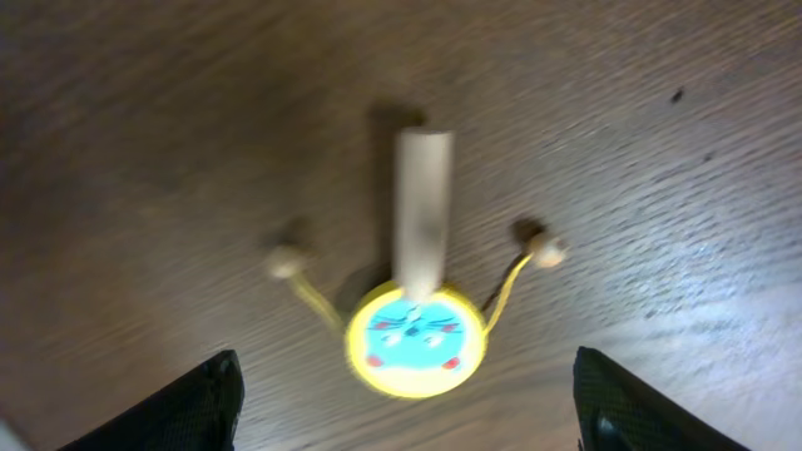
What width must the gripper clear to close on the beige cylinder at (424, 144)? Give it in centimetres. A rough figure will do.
roughly 2 centimetres
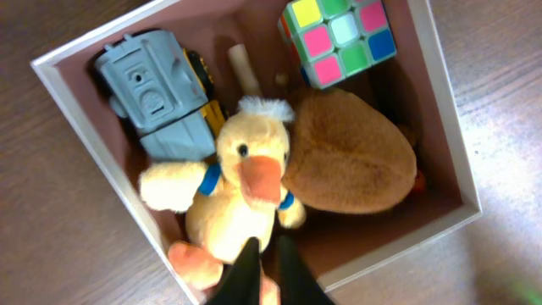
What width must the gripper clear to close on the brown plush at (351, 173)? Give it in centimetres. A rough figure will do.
roughly 8 centimetres
